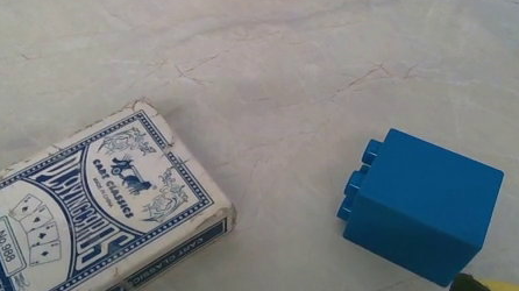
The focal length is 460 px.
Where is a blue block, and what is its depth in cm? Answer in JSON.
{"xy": [420, 204], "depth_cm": 14.4}
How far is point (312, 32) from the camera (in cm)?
24.6
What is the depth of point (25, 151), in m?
0.204
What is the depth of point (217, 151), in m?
0.199
